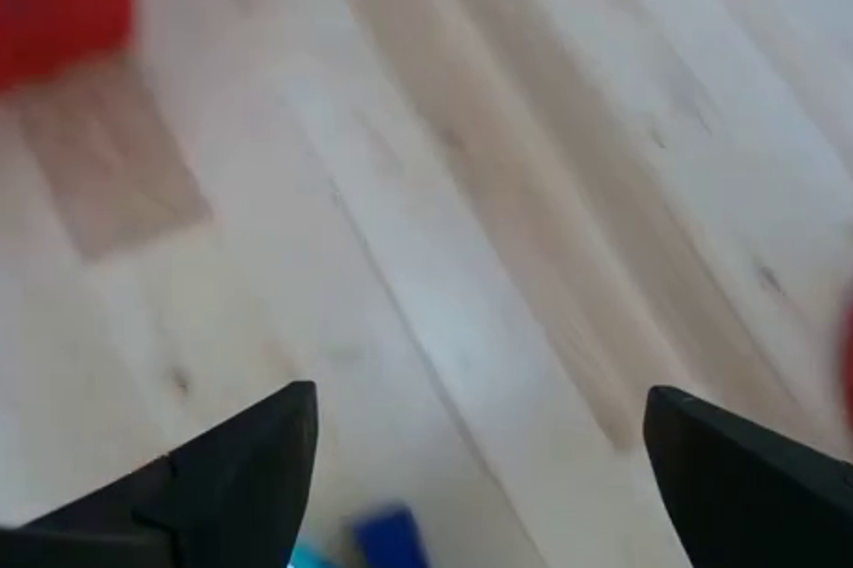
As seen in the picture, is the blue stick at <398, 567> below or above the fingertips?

Below.

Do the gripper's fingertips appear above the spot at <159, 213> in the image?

No.

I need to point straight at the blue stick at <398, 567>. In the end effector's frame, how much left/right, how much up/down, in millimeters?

Left: 19 millimeters, down: 68 millimeters.

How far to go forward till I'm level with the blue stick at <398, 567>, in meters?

~0.032 meters.

